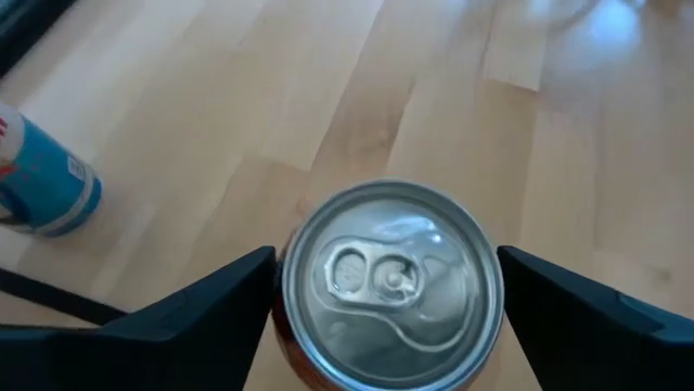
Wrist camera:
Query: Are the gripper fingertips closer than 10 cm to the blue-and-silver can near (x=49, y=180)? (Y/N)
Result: N
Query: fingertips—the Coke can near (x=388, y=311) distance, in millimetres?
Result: 25
